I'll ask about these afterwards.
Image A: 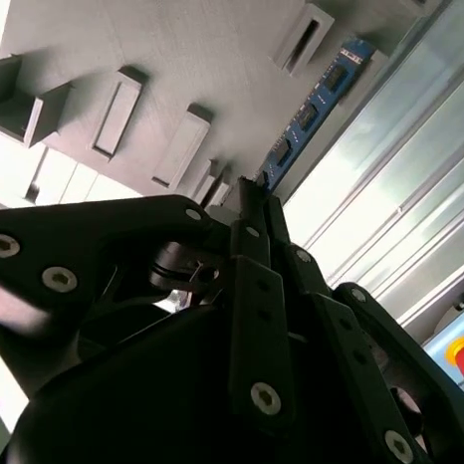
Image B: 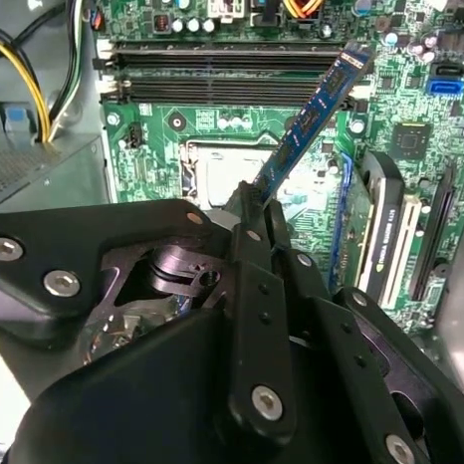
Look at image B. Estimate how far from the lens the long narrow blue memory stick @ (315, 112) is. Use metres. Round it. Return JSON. {"value_m": 0.15}
